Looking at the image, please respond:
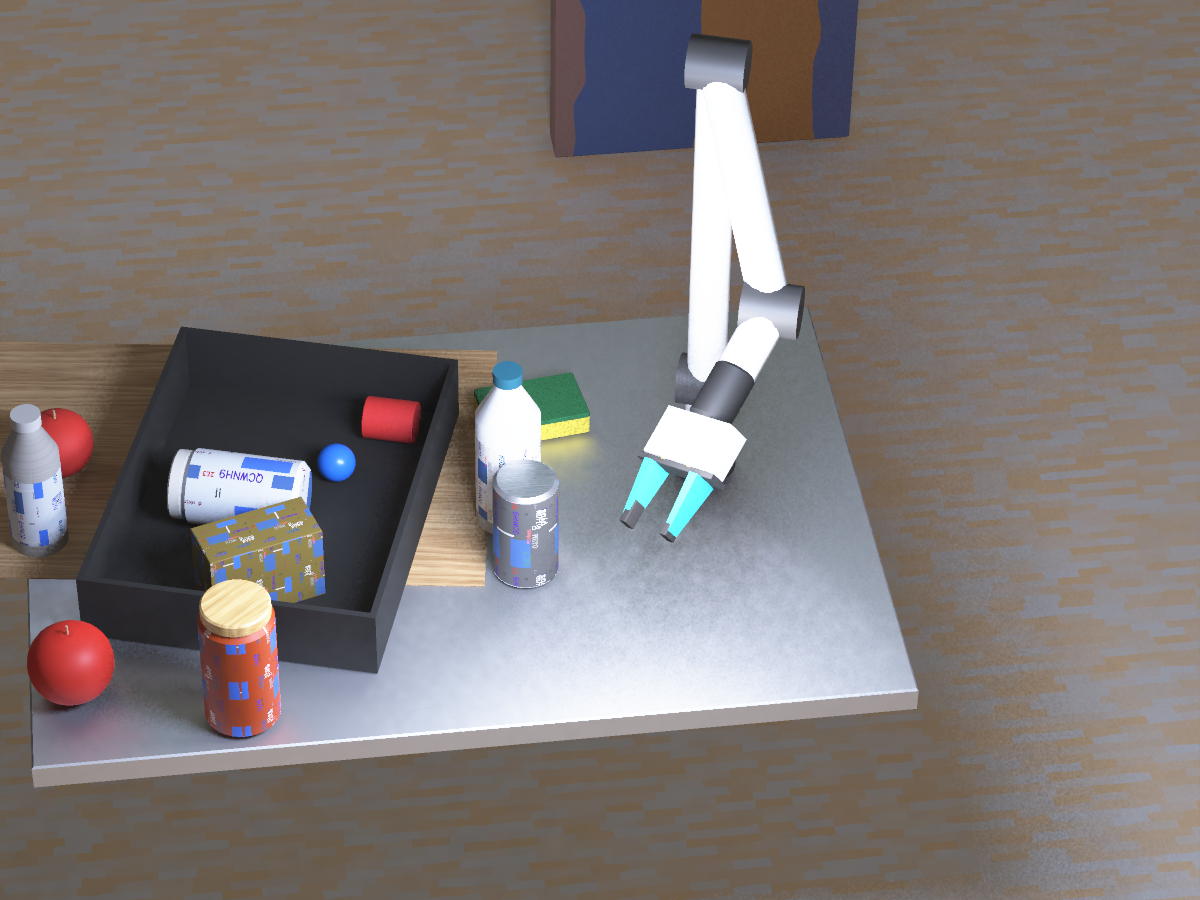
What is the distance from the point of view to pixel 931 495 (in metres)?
4.700

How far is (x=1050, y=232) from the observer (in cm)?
512.9

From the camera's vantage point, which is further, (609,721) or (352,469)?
(352,469)

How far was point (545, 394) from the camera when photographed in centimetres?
381.7

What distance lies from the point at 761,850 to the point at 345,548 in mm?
804

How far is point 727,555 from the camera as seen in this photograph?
12.052 feet

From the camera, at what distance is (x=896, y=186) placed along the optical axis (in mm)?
5207

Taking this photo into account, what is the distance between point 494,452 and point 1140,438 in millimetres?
1436

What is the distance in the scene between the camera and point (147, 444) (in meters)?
3.713

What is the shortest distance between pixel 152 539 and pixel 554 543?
416mm

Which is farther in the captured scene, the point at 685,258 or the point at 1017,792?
the point at 685,258

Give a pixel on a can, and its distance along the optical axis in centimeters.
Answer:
[525, 523], 356.9 centimeters

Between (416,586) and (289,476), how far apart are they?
0.557ft

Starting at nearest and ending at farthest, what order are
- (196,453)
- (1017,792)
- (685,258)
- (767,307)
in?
(767,307) → (196,453) → (1017,792) → (685,258)

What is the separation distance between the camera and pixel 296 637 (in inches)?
138.69

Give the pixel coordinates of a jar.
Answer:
(231, 484)

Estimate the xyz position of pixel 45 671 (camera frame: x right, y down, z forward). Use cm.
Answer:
(-53.2, 21.2, 345.2)

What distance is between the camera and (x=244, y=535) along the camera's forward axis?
3554mm

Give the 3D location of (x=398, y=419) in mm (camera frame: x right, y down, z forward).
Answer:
(-211, -32, 3763)
